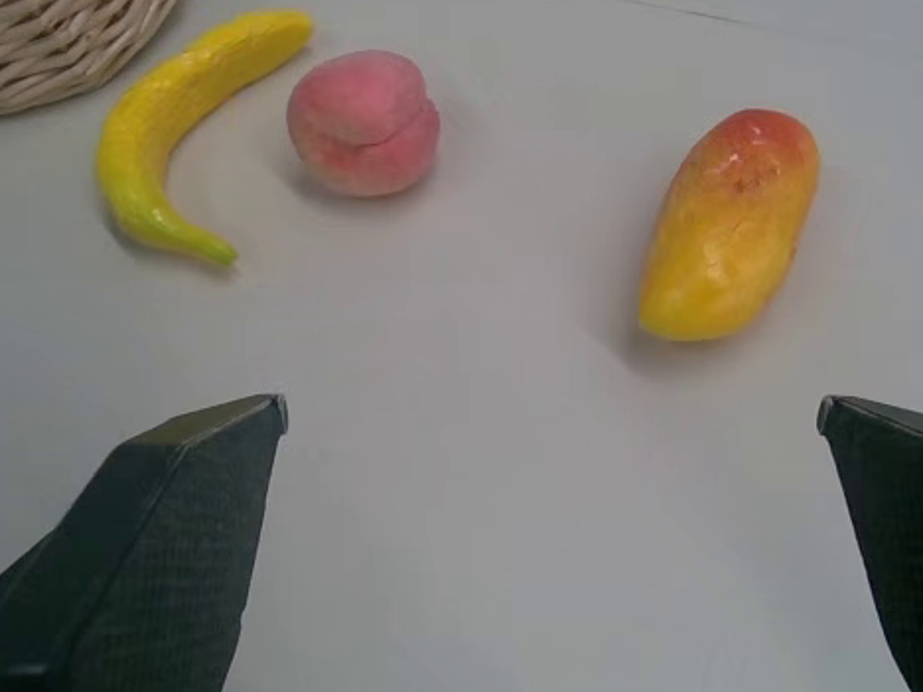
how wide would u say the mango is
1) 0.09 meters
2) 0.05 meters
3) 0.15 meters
2)
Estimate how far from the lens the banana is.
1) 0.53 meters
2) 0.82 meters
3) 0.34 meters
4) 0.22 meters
3)
